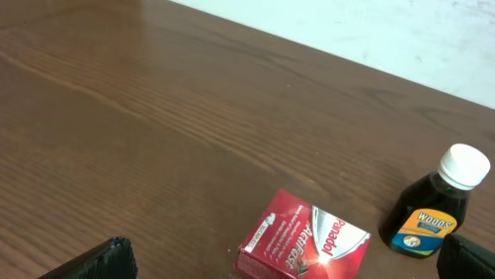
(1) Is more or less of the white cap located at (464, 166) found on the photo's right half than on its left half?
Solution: more
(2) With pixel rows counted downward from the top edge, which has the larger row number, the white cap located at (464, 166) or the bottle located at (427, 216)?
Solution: the bottle
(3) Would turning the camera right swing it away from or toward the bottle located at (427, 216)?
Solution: toward
